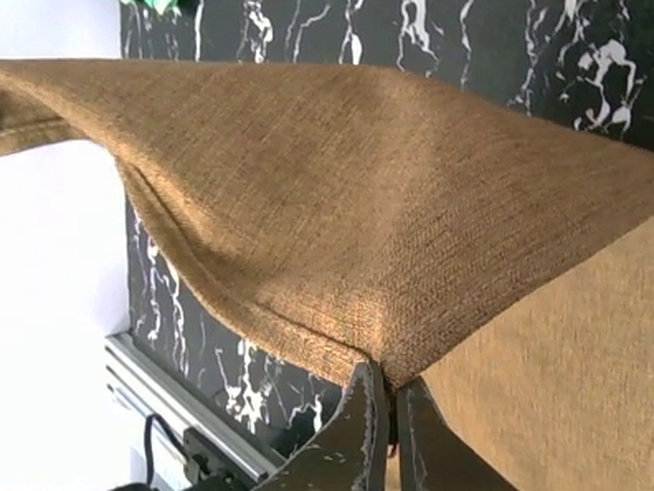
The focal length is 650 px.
From the viewpoint of this photo, the point at [608, 35] is 12.3 inches away.
From where the picture was taken, the point at [58, 230] is about 30.8 inches away.
The point at [350, 316] has a depth from the camera of 5.9 inches.
